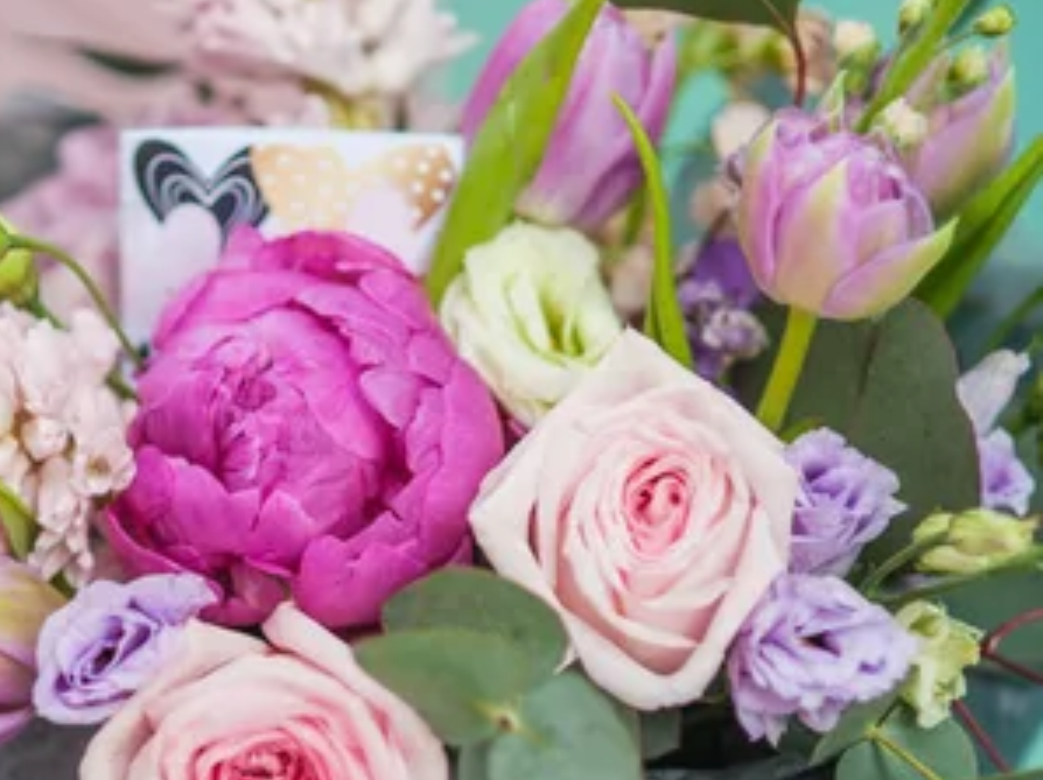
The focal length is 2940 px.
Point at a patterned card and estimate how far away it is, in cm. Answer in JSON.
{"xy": [271, 197], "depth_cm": 62.2}
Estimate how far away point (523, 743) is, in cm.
51.8
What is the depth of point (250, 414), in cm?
54.6
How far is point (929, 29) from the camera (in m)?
0.562
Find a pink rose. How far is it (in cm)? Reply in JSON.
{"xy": [642, 522], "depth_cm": 53.8}
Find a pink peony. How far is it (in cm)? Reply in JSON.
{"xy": [302, 431], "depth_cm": 54.3}
